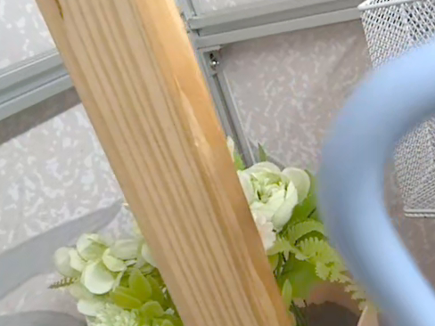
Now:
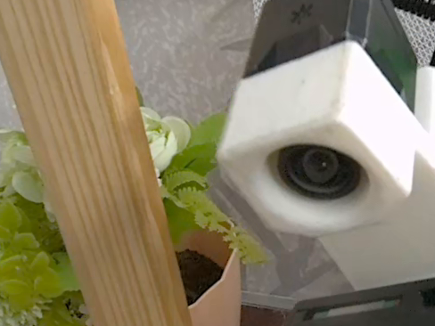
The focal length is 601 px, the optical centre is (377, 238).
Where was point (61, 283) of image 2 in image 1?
out of view
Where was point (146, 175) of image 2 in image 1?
[243, 225]
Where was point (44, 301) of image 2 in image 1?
out of view
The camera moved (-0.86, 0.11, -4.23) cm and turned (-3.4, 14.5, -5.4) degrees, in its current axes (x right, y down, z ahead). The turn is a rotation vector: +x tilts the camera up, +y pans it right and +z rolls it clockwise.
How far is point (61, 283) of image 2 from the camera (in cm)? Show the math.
In image 1: out of view, so can't triangulate
Estimated depth ≈ 34.9 cm
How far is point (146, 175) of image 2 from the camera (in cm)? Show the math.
In image 1: (243, 225)
Lens distortion: small
Without the rotation = (243, 225) rotated by (3.4, -14.5, 5.4) degrees = (73, 165)
Disparity in x = 73 − 146 = -73 px
Pixels from centre = 73 − 377 = -304 px
Depth = (focal length × move right − pixels from centre × move ahead) ÷ disparity = (601 × (-0.86) − (-304) × (-4.23)) ÷ (-73) = (-516.86 − 1285.92) ÷ (-73) = -1802.78 ÷ (-73) = 24.7 cm
